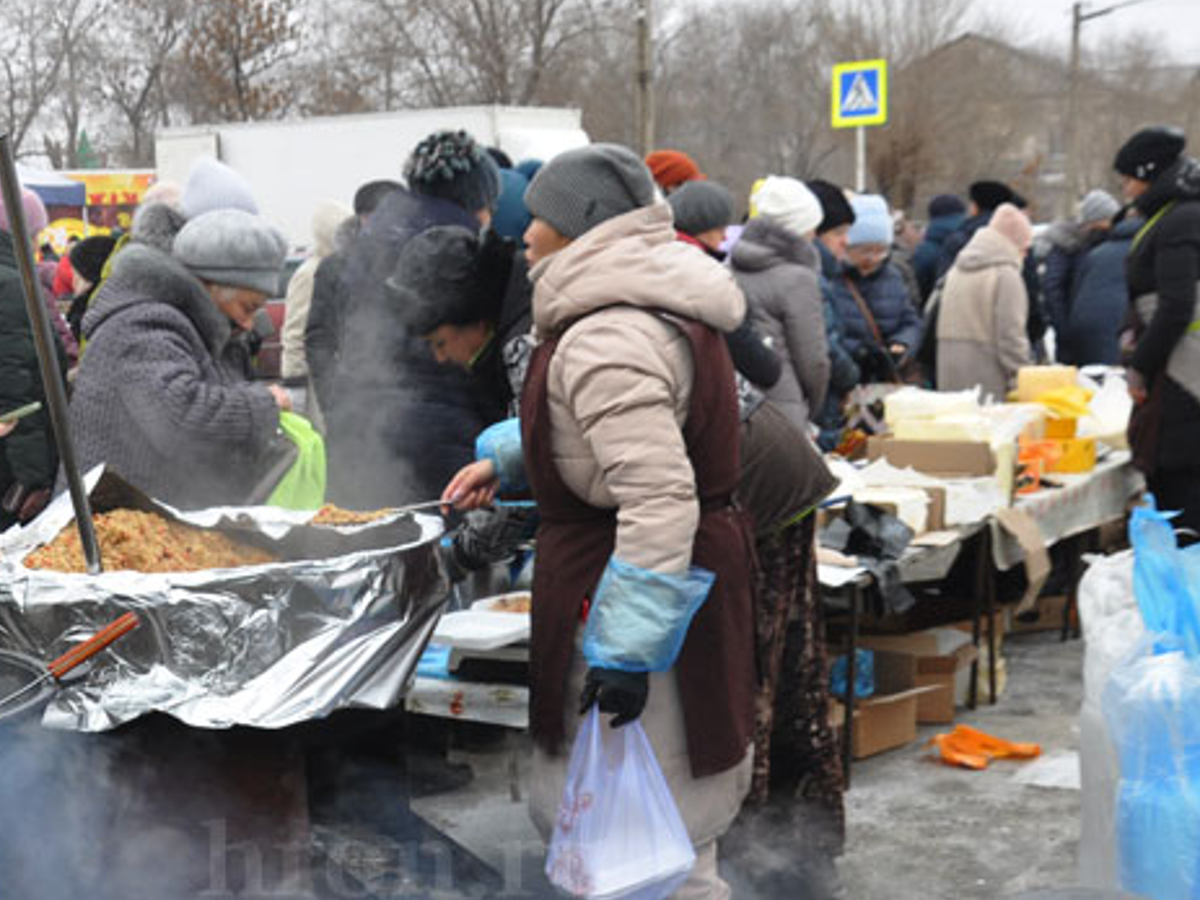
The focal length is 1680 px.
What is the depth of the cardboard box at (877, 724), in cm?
659.0
